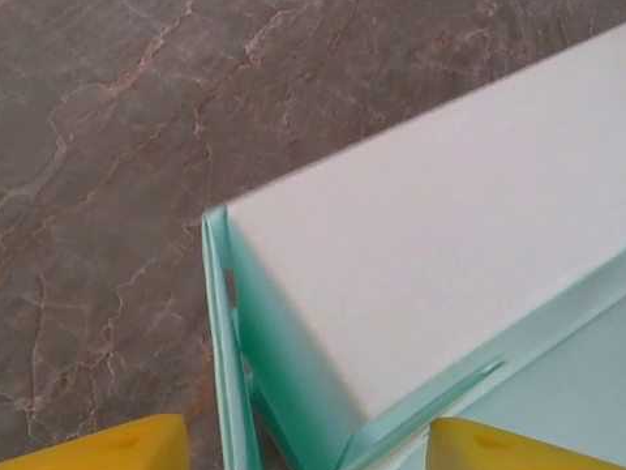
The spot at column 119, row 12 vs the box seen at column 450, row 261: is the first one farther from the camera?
Yep.
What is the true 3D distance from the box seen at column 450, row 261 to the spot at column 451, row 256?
0.1 centimetres.
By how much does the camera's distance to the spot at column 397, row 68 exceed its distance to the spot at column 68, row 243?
6.5 centimetres.
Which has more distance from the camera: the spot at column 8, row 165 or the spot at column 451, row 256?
The spot at column 8, row 165.
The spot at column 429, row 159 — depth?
8.9 centimetres.
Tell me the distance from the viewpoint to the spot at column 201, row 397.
17.4 centimetres.
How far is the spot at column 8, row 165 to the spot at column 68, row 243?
4.3 centimetres.
